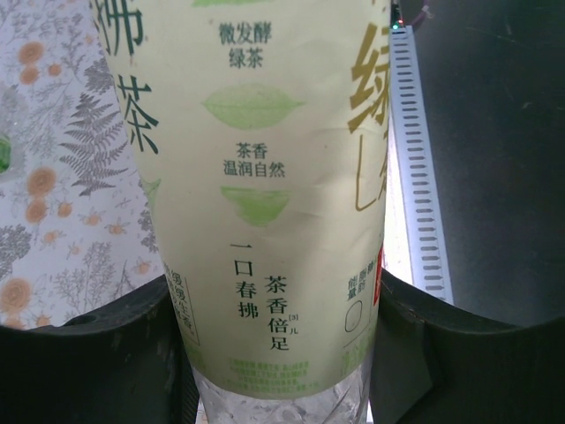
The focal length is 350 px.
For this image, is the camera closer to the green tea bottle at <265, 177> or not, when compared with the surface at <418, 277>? Yes
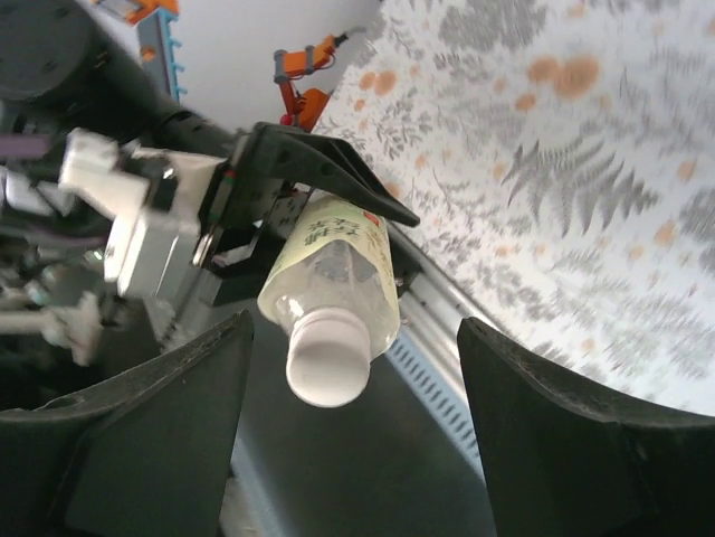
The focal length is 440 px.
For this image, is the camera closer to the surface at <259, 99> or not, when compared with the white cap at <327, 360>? No
